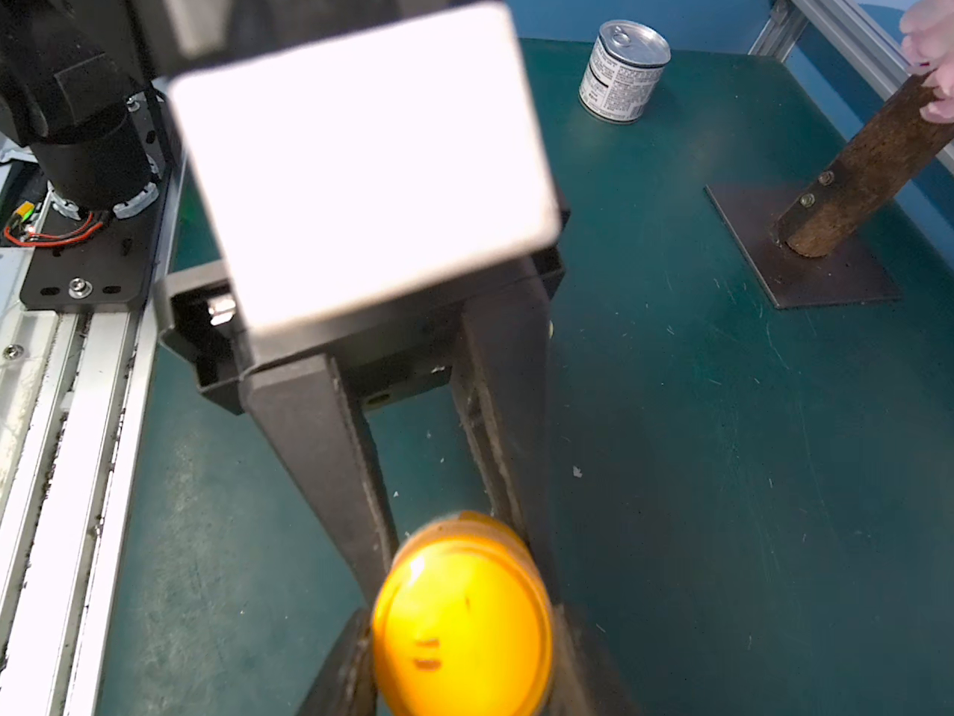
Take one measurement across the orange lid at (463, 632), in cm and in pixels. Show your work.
Actual size: about 3.2 cm
Endpoints: (372, 640), (553, 626)
Size in the image = sqrt((553 - 372)^2 + (640 - 626)^2) = 182 px
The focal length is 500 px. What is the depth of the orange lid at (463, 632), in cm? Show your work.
Depth = focal length * actual size / size in the image = 500 * 3.2 / 182 = 8.8 cm
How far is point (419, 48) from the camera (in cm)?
5.0
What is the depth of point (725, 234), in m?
0.477
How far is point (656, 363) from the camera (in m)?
0.384
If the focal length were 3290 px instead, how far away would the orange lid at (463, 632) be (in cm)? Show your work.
Depth = focal length * actual size / size in the image = 3290 * 3.2 / 182 = 57.8 cm
